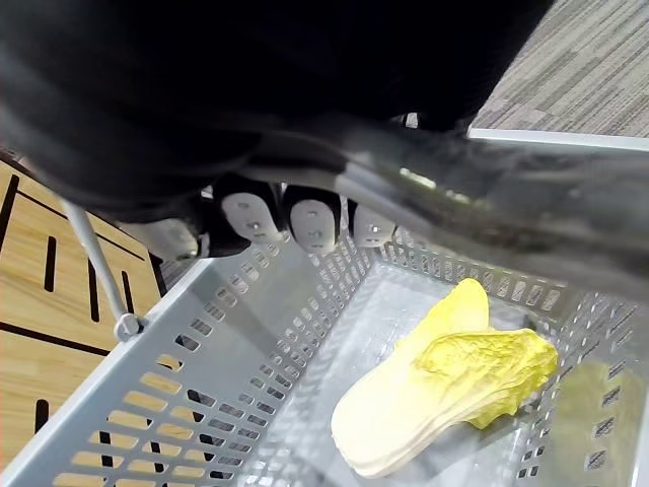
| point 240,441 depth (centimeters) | 27.2 |
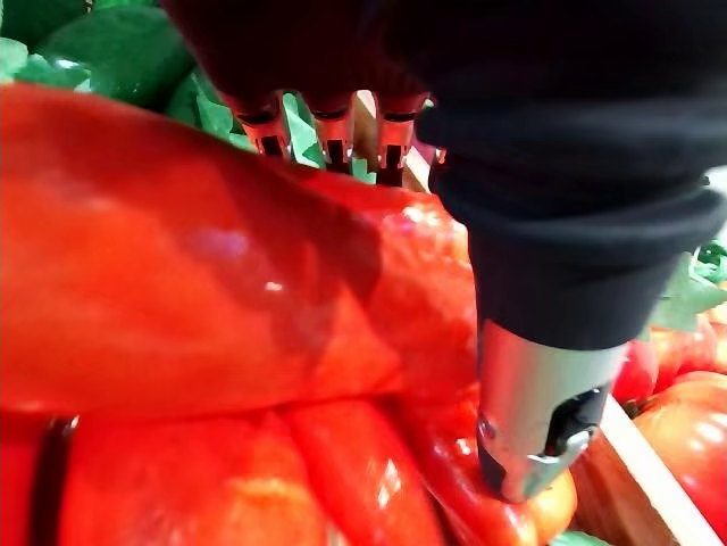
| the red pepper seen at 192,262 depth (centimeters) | 5.3 |
